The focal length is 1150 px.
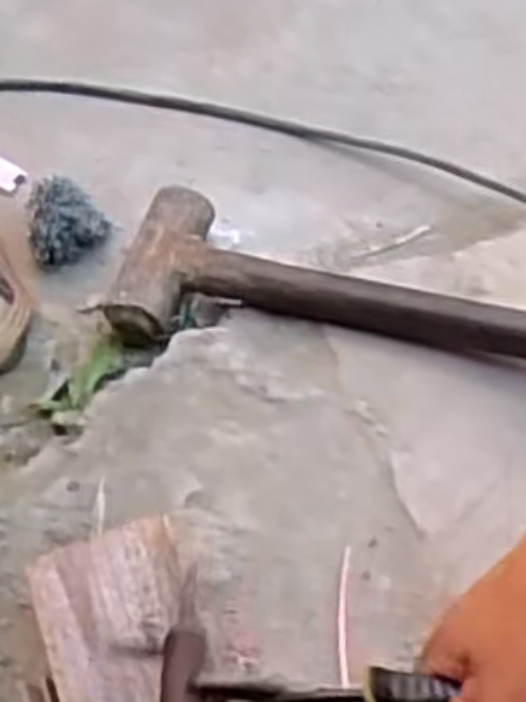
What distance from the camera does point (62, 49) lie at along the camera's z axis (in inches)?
31.48

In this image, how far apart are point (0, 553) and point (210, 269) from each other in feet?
0.661

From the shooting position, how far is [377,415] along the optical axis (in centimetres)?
64.1

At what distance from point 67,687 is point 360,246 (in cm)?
33.5

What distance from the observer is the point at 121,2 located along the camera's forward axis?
0.820 meters

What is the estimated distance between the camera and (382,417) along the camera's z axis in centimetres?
64.0

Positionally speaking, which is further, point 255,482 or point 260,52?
point 260,52

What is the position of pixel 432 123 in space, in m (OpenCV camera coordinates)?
(0.114, -0.154, 0.770)

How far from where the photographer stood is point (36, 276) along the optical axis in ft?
2.317

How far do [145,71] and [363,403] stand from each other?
11.91 inches

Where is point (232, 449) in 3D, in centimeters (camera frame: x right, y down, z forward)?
(-1.6, 5.3, 62.8)

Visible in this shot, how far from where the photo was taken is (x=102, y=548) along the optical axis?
0.543 m

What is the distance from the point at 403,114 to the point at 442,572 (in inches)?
12.63

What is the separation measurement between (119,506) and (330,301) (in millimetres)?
167

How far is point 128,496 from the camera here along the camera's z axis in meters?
0.613

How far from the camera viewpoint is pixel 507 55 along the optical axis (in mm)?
814

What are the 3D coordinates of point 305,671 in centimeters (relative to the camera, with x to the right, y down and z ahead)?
(2.0, 15.3, 57.4)

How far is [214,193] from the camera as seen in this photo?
74.3cm

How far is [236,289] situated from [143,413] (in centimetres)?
9.7

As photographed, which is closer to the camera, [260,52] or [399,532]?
[399,532]
